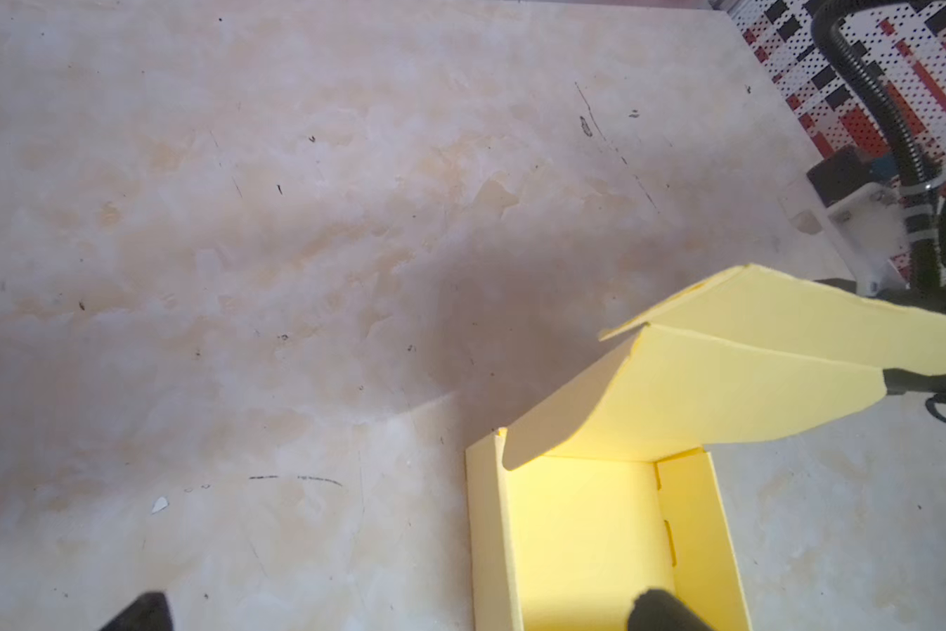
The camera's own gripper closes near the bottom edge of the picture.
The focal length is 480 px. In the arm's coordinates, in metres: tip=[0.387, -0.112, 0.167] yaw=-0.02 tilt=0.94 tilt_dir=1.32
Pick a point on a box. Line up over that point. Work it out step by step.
Box: pixel (761, 352)
Going straight down, the gripper lands at: (299, 604)
Offset right in the image ≈ 0.159 m
Offset up in the image ≈ 0.086 m
Image right, in the arm's axes = (cos(yaw), sin(yaw)) = (cos(-0.02), sin(-0.02)) = (1.000, -0.020)
Image up, in the arm's axes = (-sin(yaw), cos(yaw)) = (0.020, 1.000)
Move = offset right × image right + offset up × image up = 0.159 × (1.000, -0.020) + 0.086 × (0.020, 1.000) = (0.161, 0.083) m
Goal = tip + move = (0.387, -0.112) + (0.161, 0.083) = (0.548, -0.029) m
Distance to move = √(0.161² + 0.083²) = 0.181 m
Lined up before moving (within 0.02 m)? 0.181 ≥ 0.02, so no
